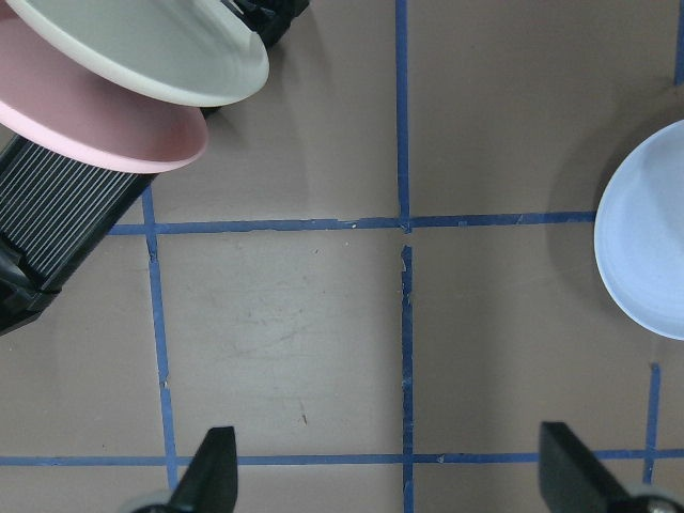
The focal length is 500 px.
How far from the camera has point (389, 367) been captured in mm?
488

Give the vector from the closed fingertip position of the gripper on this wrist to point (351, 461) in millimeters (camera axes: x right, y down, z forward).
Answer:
(-6, 149, 345)

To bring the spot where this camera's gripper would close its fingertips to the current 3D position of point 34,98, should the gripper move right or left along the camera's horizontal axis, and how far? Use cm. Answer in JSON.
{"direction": "left", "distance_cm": 20.3}

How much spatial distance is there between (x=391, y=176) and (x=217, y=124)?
167 mm

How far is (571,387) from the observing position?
0.487 m

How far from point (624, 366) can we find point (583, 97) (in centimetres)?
25.9

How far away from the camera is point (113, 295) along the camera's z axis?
48.1 centimetres

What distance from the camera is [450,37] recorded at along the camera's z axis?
1.434 ft

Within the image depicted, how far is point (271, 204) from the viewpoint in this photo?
46.5 centimetres

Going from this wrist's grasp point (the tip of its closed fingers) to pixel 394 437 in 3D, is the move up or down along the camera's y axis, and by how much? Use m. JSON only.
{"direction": "down", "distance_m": 0.123}

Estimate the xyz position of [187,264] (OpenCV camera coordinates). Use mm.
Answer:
(-151, 6, 475)

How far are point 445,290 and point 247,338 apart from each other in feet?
0.649

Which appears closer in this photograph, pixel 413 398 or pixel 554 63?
pixel 554 63

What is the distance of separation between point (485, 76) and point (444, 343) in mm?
250

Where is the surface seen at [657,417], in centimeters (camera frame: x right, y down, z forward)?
(31.1, 15.8, 49.0)

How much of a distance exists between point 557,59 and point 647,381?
0.319 metres

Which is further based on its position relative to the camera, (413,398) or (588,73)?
(413,398)

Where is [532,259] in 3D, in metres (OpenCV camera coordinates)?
(0.177, 0.001, 0.467)

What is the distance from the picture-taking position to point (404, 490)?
50.9cm

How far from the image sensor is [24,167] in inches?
17.27

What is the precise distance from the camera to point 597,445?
496 millimetres

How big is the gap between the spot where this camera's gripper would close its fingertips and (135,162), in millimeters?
249

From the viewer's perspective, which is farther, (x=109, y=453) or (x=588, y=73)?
(x=109, y=453)

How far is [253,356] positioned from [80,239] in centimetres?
19.3

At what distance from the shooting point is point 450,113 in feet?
1.468
